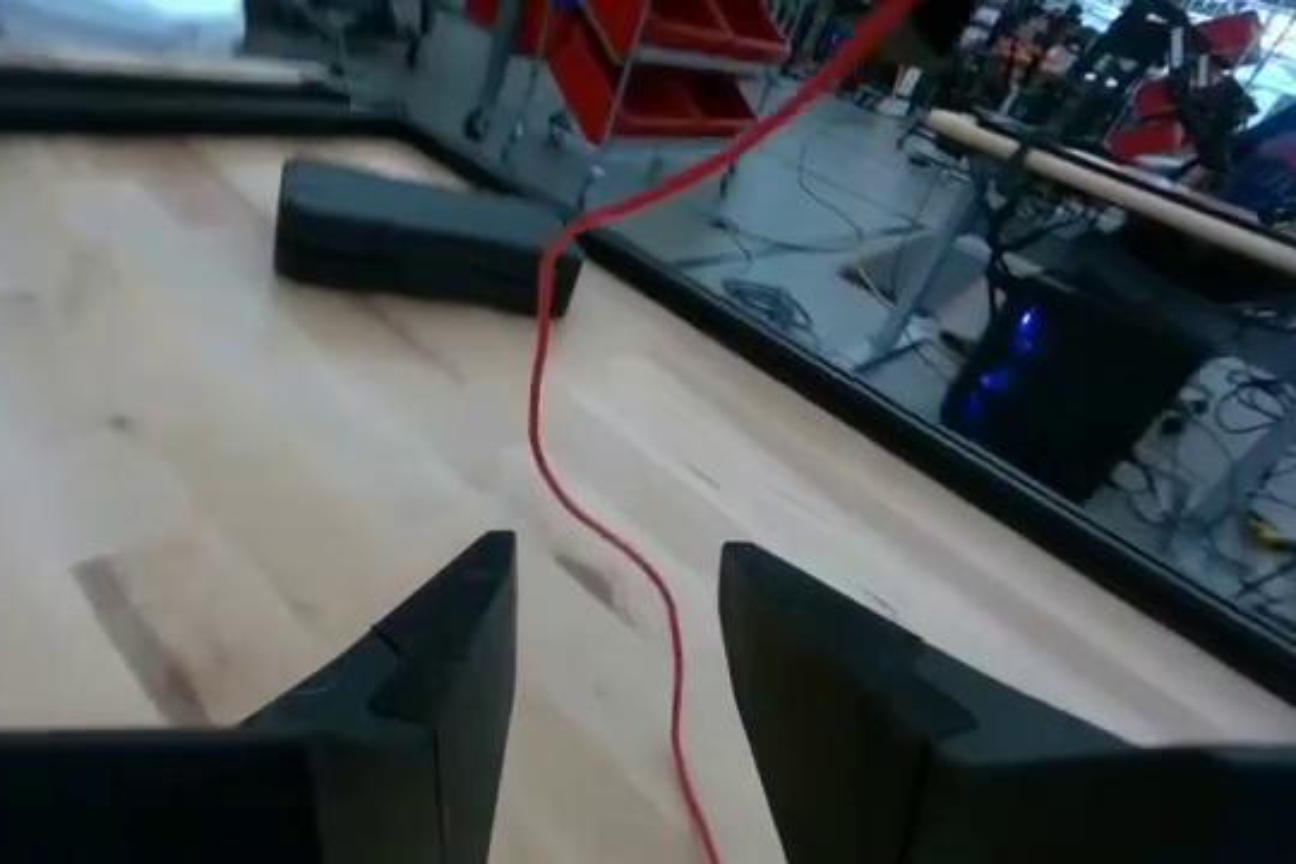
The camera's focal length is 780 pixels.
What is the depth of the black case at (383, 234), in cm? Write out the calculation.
True size ≈ 12.9 cm
Edge pixels: (280, 216), (537, 263)
Size in the image = √((537 − 280)² + (263 − 216)²) = 261 px
Distance = focal length × true size ÷ size in the image = 780 × 12.9 ÷ 261 = 38.6 cm
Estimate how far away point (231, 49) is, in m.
1.497
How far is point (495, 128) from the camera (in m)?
3.267
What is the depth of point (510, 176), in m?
0.553
